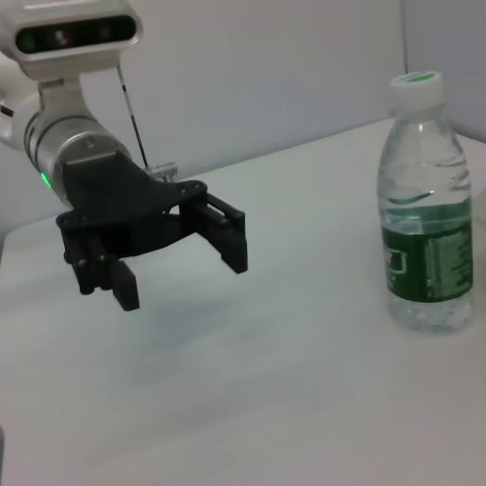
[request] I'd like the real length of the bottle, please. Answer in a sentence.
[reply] The physical length of the bottle comes to roughly 179 mm.
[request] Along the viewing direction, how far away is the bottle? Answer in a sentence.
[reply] The bottle lies at roughly 397 mm from the camera.
